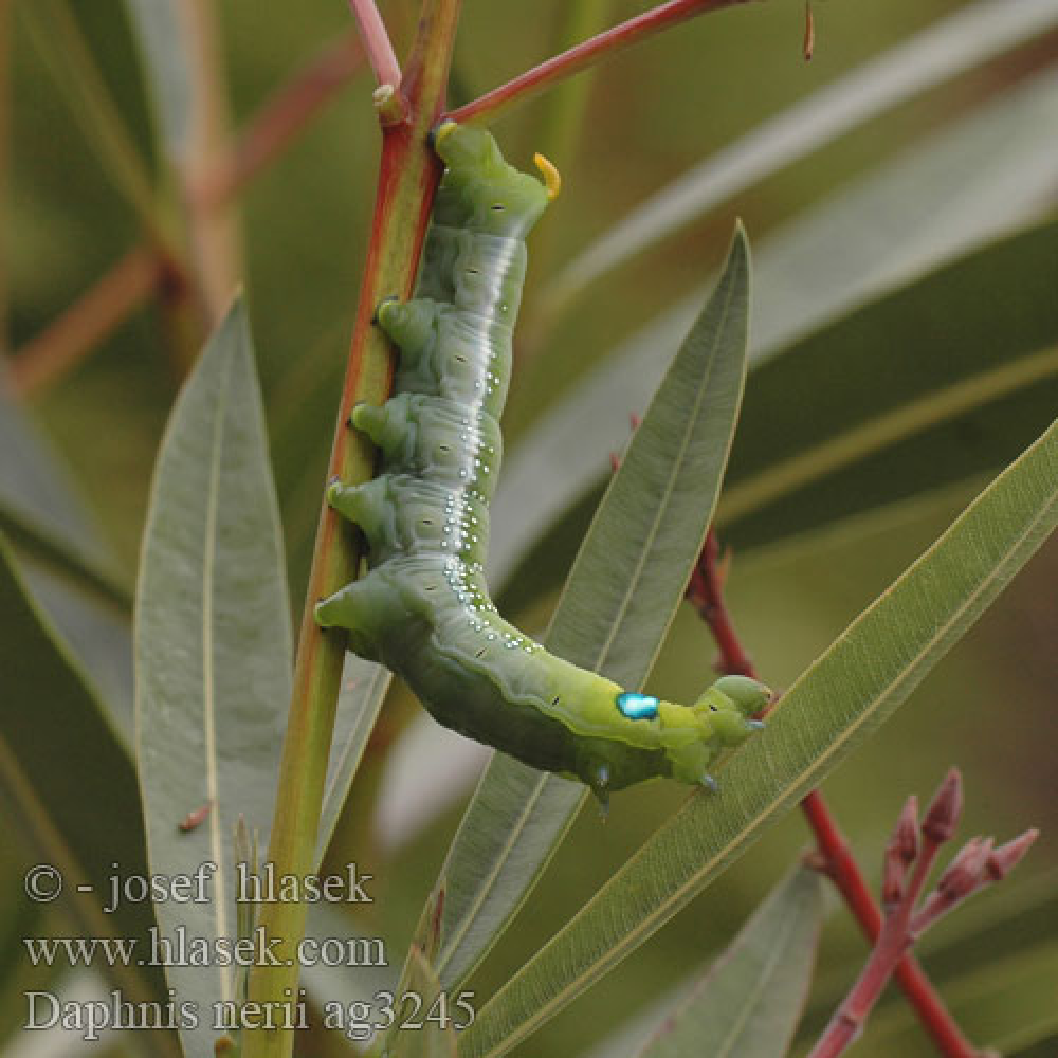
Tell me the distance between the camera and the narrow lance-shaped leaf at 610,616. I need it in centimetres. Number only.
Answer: 19.8
